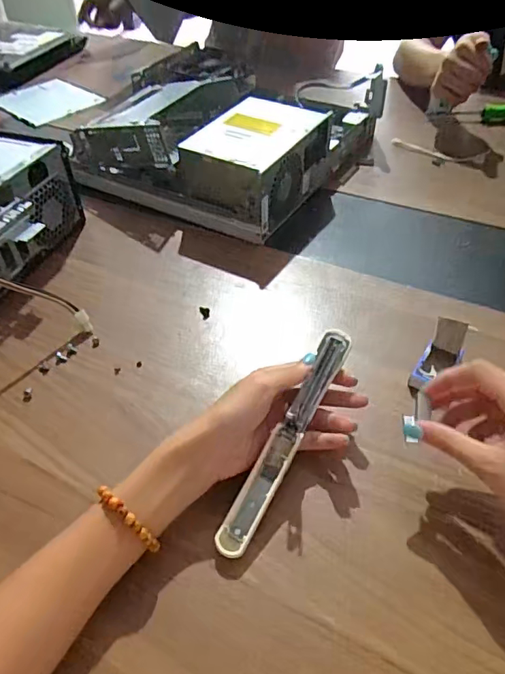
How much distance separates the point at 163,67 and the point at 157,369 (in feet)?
1.702

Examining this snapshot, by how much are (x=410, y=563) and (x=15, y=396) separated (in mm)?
330

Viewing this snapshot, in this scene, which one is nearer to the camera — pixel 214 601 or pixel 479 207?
pixel 214 601

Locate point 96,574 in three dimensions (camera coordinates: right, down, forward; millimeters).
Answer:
(-89, 135, 286)

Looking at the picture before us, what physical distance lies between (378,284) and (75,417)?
315 millimetres

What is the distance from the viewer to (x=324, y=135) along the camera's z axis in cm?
59.1

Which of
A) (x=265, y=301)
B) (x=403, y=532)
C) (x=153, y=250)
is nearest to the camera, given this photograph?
(x=403, y=532)

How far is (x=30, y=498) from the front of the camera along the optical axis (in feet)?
1.198

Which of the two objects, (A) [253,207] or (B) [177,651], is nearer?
(B) [177,651]

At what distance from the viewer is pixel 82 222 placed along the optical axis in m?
0.589

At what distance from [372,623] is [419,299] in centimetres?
29.6

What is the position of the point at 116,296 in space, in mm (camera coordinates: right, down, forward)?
(-135, -40, 498)

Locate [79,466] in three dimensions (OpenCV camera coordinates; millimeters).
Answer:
(-131, 99, 381)

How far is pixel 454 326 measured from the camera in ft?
1.341

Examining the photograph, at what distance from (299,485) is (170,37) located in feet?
3.022

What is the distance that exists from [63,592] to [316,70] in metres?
1.094

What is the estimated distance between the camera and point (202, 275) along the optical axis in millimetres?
517

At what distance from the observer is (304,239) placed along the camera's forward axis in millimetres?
564

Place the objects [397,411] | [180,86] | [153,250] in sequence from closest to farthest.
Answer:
[397,411] → [153,250] → [180,86]

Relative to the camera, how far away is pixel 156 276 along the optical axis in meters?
0.522

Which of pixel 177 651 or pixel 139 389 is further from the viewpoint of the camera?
pixel 139 389

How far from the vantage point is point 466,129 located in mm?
738

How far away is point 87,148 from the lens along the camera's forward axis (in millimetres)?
646
